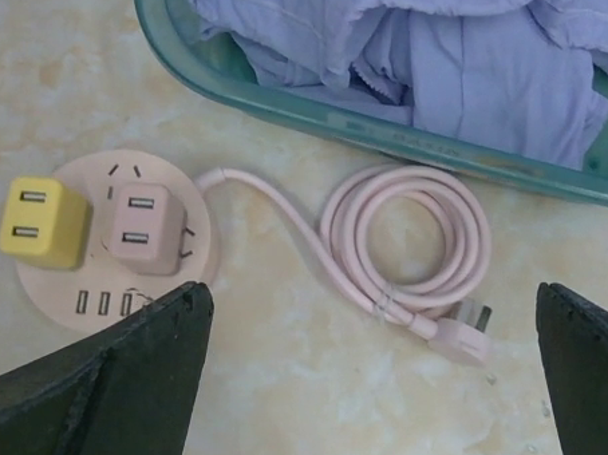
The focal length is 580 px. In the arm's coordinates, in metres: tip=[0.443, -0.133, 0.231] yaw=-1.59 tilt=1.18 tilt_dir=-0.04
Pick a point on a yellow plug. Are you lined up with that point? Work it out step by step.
Yellow plug: pixel (44, 220)
Spot straight below the gripper: (352, 362)
Offset right in the picture ≈ -0.153 m
Offset up in the picture ≈ 0.060 m
Picture right, in the arm's axes = (cos(yaw), sin(yaw)) = (cos(-1.59), sin(-1.59)) = (-0.019, -1.000)
Picture up, in the arm's axes = (-sin(yaw), cos(yaw)) = (1.000, -0.019)
Move = offset right × picture right + offset up × picture up = -0.153 × (-0.019, -1.000) + 0.060 × (1.000, -0.019) = (0.063, 0.152) m
Target = tip + move = (0.443, -0.133) + (0.063, 0.152) = (0.506, 0.019) m
Distance to move = √(0.063² + 0.152²) = 0.165 m
Lined up (within 0.02 m)? 0.165 ≥ 0.02, so no
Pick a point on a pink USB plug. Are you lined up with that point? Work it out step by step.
Pink USB plug: pixel (147, 224)
Spot straight below the gripper: (352, 362)
Offset right in the picture ≈ -0.103 m
Offset up in the picture ≈ 0.060 m
Picture right, in the arm's axes = (cos(yaw), sin(yaw)) = (cos(-1.59), sin(-1.59)) = (-0.019, -1.000)
Picture up, in the arm's axes = (-sin(yaw), cos(yaw)) = (1.000, -0.019)
Move = offset right × picture right + offset up × picture up = -0.103 × (-0.019, -1.000) + 0.060 × (1.000, -0.019) = (0.062, 0.102) m
Target = tip + move = (0.443, -0.133) + (0.062, 0.102) = (0.505, -0.031) m
Distance to move = √(0.062² + 0.102²) = 0.119 m
Lined up (within 0.02 m)? 0.119 ≥ 0.02, so no
